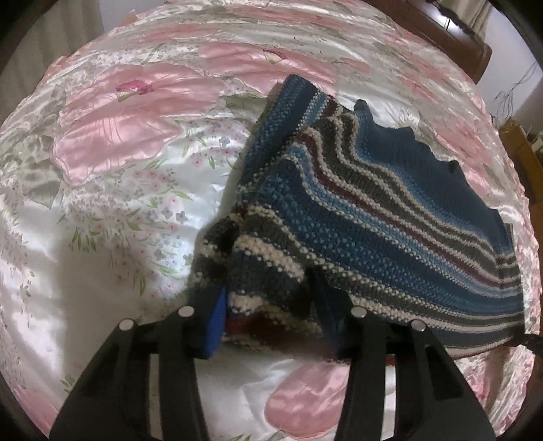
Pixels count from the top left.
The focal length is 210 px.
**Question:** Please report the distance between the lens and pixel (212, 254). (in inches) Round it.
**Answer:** 4 inches

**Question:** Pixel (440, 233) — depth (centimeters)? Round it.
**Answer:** 18 centimeters

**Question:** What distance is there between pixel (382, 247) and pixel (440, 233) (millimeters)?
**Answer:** 108 millimeters

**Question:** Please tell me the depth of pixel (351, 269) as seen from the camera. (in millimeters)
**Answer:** 133 millimeters

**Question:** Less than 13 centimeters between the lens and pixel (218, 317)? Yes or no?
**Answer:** yes

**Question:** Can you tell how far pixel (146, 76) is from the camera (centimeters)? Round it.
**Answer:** 17 centimeters

